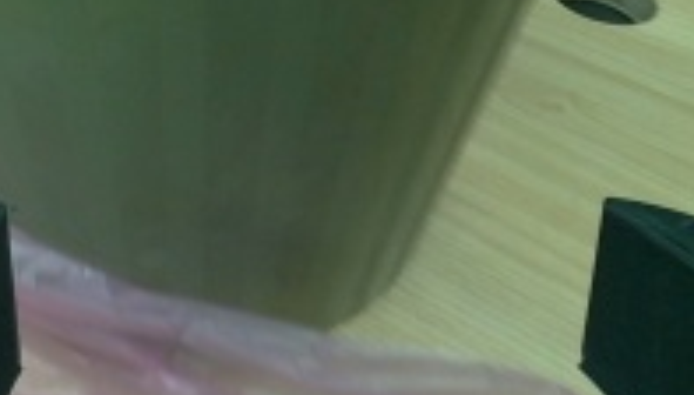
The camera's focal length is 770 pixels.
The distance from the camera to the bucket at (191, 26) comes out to 5.3 inches.
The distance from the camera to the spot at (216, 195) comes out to 6.8 inches.
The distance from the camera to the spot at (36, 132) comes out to 6.5 inches.
